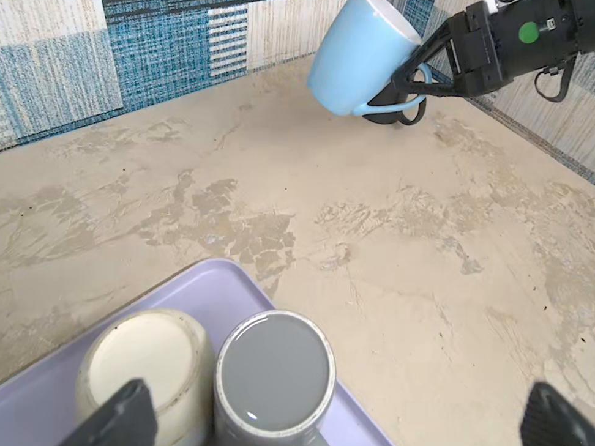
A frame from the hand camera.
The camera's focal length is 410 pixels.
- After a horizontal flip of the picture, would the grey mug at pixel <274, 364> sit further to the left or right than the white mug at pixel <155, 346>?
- left
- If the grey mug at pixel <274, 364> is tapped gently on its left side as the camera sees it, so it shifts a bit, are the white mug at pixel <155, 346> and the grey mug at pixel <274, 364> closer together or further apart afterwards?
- further apart
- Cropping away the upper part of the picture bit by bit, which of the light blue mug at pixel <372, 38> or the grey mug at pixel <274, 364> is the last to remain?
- the grey mug
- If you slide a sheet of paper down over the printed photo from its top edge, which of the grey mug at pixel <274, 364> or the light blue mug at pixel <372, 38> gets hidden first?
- the light blue mug
